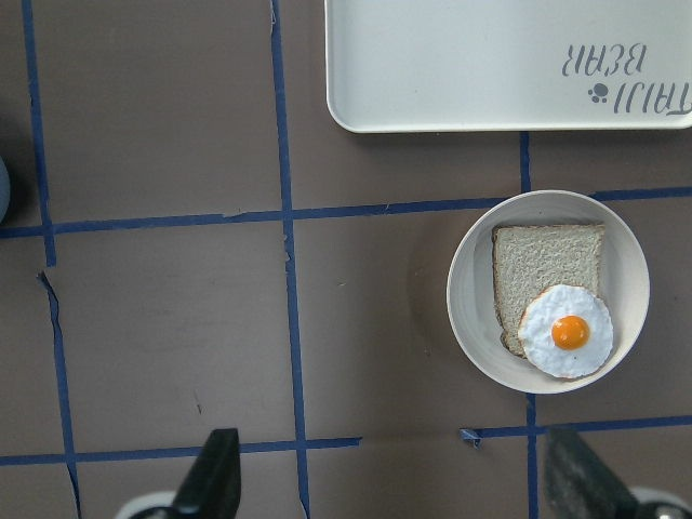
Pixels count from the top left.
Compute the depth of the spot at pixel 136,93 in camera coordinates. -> 49.6 centimeters
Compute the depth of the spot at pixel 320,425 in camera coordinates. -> 52.3 centimeters
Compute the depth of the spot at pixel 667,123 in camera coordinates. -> 49.8 centimeters
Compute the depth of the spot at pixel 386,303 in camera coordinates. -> 51.3 centimeters
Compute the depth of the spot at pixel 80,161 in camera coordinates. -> 50.0 centimeters
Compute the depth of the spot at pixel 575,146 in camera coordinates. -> 50.5 centimeters
